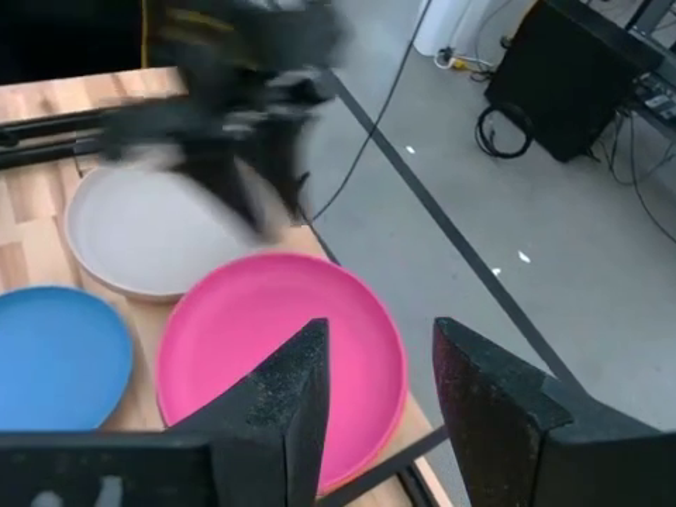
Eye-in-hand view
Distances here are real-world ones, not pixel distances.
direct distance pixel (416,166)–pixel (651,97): 4.4 feet.
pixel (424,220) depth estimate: 6.4 feet.
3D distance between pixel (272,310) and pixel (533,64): 7.7 feet.
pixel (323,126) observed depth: 7.1 feet.
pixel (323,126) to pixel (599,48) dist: 4.3 feet.
